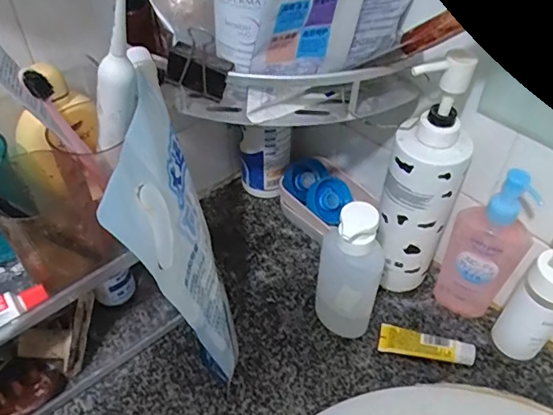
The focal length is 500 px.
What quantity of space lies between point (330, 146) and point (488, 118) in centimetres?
22.5

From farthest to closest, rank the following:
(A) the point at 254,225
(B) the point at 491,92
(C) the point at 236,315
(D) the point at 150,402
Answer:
(A) the point at 254,225 → (C) the point at 236,315 → (D) the point at 150,402 → (B) the point at 491,92

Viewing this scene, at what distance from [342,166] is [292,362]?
10.13 inches

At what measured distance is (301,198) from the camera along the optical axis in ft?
2.061

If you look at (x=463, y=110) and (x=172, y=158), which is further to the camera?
(x=463, y=110)

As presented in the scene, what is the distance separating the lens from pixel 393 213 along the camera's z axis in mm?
497

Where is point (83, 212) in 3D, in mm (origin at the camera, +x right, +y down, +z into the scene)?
(-143, 4, 368)

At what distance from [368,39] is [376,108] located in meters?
0.062

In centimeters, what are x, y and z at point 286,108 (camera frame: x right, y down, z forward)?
(0.9, -9.1, 45.5)

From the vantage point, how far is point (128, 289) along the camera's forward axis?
1.783 ft

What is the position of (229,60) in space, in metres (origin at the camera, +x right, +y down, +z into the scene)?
(-0.040, -0.126, 0.429)

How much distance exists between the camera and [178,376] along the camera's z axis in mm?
504

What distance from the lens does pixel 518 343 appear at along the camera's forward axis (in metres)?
0.493

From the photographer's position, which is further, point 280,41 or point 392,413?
point 392,413

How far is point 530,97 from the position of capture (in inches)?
16.26

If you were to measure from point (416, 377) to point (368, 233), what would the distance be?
0.574ft

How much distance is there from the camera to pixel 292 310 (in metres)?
0.557

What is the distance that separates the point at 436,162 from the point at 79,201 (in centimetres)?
29.9

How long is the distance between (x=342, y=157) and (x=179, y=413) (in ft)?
1.162

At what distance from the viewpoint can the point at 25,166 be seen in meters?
0.391

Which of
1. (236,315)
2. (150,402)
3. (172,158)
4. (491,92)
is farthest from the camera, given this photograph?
(236,315)

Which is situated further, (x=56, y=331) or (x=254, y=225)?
(x=254, y=225)

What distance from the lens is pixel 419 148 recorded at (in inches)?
17.79
